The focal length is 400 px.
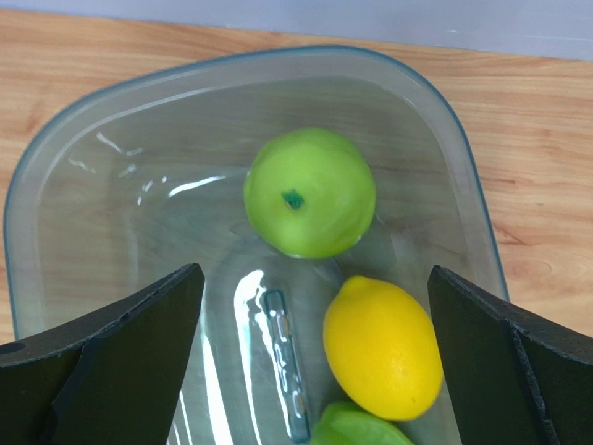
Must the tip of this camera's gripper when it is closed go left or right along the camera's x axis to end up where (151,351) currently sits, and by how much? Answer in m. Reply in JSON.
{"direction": "left", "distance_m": 0.045}

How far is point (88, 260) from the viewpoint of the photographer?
0.972 feet

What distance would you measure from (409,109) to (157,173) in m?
0.184

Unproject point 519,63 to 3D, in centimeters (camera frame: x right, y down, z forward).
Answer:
(16.5, -11.7, 28.6)

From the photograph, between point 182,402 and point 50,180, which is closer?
point 50,180

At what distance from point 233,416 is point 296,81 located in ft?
0.745

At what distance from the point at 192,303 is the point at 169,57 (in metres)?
0.231

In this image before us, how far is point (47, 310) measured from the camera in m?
0.219

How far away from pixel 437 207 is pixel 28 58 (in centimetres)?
32.4

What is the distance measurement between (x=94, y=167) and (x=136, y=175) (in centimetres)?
3.1

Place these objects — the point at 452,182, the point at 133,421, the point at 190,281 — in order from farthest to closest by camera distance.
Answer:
the point at 452,182, the point at 190,281, the point at 133,421

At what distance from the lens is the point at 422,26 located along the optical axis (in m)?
0.281

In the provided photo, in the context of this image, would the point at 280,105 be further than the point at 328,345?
Yes

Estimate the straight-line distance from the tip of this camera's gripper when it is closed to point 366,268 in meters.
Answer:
0.142

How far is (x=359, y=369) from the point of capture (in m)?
0.228

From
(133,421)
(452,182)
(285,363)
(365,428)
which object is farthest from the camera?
(285,363)

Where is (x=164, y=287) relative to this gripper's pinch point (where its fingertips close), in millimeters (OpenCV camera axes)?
(-46, -2, -30)

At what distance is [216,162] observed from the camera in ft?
0.969

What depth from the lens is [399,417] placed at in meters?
0.229

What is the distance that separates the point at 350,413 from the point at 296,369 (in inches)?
2.08

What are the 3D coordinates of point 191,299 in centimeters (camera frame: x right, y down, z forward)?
(-3.5, 2.6, 13.7)

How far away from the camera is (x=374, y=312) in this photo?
0.752ft

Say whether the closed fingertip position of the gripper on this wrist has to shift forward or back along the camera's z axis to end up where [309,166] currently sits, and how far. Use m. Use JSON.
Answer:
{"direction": "forward", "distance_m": 0.067}

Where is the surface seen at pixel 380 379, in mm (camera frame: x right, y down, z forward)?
(48, 88, 222)

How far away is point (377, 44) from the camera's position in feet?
0.966

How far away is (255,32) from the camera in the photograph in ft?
0.988
